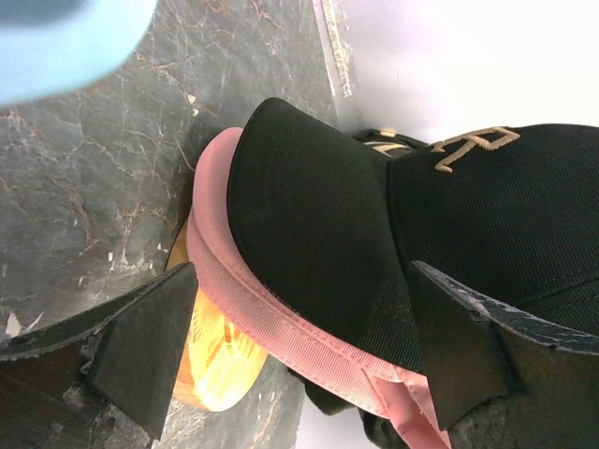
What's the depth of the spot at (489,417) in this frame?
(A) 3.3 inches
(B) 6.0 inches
A
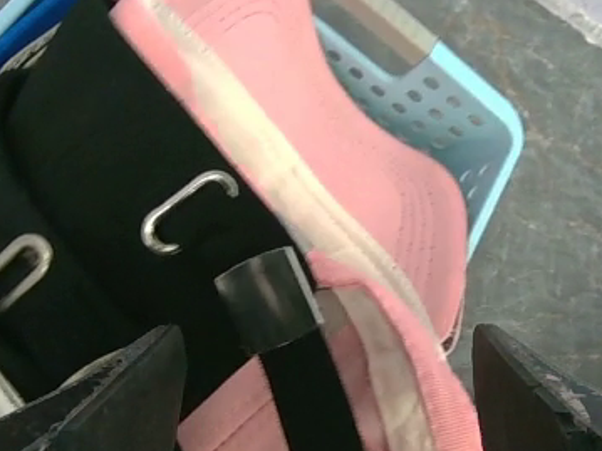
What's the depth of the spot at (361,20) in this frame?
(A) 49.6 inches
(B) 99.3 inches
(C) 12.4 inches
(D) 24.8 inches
C
